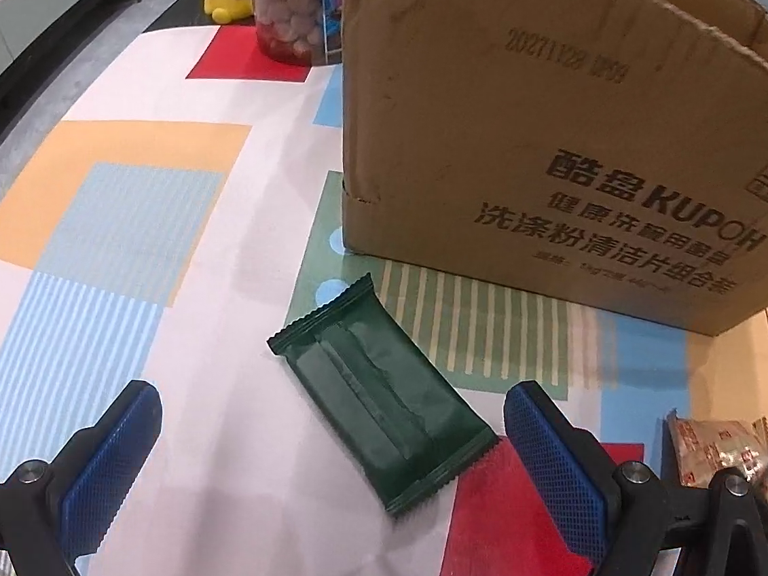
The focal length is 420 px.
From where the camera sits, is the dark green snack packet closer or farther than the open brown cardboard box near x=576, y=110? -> farther
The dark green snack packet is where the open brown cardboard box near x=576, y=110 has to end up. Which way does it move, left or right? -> left
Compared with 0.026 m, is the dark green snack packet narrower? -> nope
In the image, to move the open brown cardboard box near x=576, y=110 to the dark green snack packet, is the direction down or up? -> down
